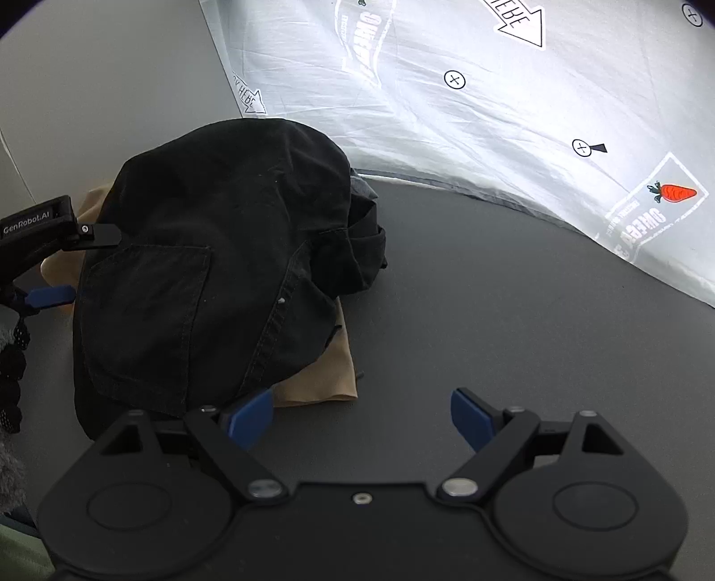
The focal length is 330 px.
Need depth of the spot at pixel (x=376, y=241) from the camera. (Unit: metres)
0.337 metres

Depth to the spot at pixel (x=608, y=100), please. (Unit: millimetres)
251 millimetres

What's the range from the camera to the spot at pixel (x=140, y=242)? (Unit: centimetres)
23.8 centimetres

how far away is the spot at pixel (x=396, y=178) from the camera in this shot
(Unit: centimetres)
52.9 centimetres

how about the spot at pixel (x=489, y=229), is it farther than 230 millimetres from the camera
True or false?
true

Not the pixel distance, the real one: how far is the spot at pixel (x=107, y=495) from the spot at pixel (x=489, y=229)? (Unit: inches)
19.1 inches

